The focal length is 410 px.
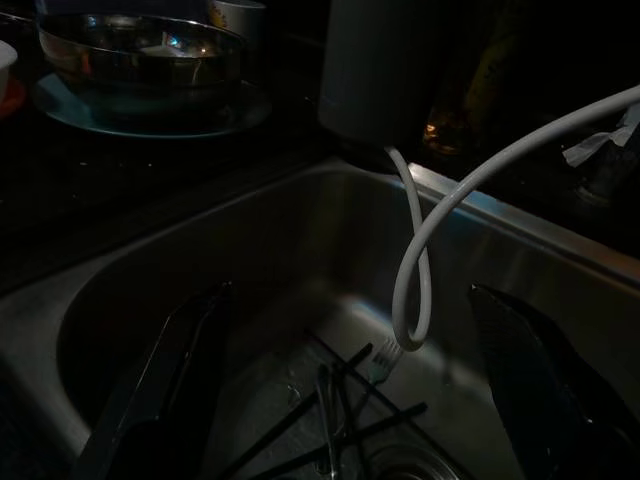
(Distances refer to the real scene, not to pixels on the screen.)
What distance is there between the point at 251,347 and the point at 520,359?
382 millimetres

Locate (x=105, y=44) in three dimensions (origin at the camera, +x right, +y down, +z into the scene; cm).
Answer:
(-20.2, -17.4, 37.8)

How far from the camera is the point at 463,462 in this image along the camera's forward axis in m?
0.383

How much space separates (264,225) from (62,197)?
17.5cm

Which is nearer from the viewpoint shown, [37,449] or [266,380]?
[37,449]

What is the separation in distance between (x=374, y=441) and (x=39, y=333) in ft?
1.004

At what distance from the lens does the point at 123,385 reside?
0.070m

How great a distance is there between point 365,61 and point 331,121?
0.072m

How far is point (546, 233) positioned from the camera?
0.369 m

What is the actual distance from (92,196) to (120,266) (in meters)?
0.051

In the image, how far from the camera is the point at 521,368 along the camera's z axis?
0.083 m

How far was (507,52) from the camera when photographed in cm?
37.9

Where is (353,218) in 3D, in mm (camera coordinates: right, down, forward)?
(36, -13, 449)

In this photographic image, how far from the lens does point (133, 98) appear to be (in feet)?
1.061

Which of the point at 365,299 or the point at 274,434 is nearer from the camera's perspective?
the point at 274,434

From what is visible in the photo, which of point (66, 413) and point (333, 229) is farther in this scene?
point (333, 229)

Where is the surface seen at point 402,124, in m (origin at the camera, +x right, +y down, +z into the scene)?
(0.084, -0.109, 0.416)

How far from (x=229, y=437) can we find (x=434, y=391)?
8.67 inches

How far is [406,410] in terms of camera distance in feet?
1.364

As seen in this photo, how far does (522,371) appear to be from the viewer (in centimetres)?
8.3

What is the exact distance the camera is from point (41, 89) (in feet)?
1.178

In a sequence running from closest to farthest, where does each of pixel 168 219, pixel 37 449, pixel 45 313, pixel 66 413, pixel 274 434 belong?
pixel 37 449 < pixel 66 413 < pixel 45 313 < pixel 168 219 < pixel 274 434

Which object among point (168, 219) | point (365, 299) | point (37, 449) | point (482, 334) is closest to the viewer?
point (482, 334)
